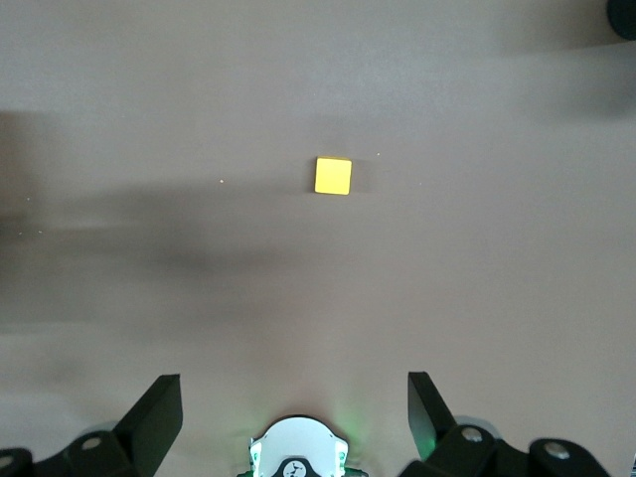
The gripper should point straight at the yellow block at (332, 169). How far must it move in each in-plane direction? Use inches.
1.3 in to the right and 4.5 in up
How far forward along the approach axis does the yellow block at (332, 169) sit relative to the gripper's fingertips? Use inches.
roughly 16.2 in
